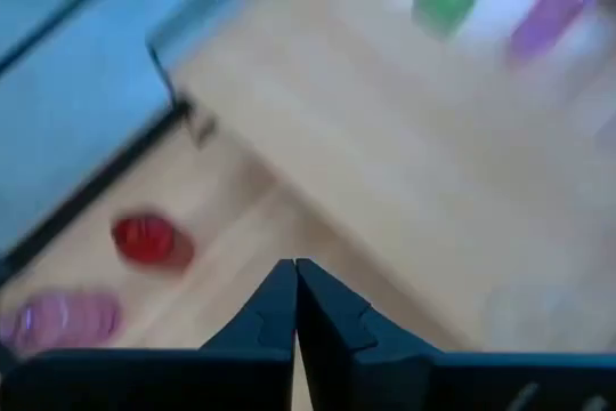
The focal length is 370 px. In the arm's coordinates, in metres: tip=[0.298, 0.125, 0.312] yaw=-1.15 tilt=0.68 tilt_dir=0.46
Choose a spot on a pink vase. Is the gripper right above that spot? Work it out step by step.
Pink vase: at (61, 320)
Spot straight below the gripper: (279, 311)
Gap right in the image ~ -0.193 m
Gap up in the image ~ -0.005 m
Image right, in the arm's axes = (cos(yaw), sin(yaw)) = (cos(-1.15), sin(-1.15)) = (0.408, -0.913)
Image up, in the arm's axes = (-sin(yaw), cos(yaw)) = (0.913, 0.408)
Move = gap right * image right + gap up * image up = -0.193 * (0.408, -0.913) + (-0.005) * (0.913, 0.408) = (-0.083, 0.174) m
Goal = tip + move = (0.298, 0.125) + (-0.083, 0.174) = (0.215, 0.299) m
Length of the move = sqrt((-0.083)**2 + 0.174**2) = 0.193 m
Lined up (within 0.02 m)? 0.193 >= 0.02, so no
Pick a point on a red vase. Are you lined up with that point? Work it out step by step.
Red vase: at (150, 241)
Spot straight below the gripper: (279, 311)
Gap right in the image ~ -0.115 m
Gap up in the image ~ 0.064 m
Image right, in the arm's axes = (cos(yaw), sin(yaw)) = (cos(-1.15), sin(-1.15)) = (0.408, -0.913)
Image up, in the arm's axes = (-sin(yaw), cos(yaw)) = (0.913, 0.408)
Move = gap right * image right + gap up * image up = -0.115 * (0.408, -0.913) + 0.064 * (0.913, 0.408) = (0.012, 0.131) m
Goal = tip + move = (0.298, 0.125) + (0.012, 0.131) = (0.310, 0.256) m
Length of the move = sqrt(0.012**2 + 0.131**2) = 0.132 m
Lined up (within 0.02 m)? 0.132 >= 0.02, so no
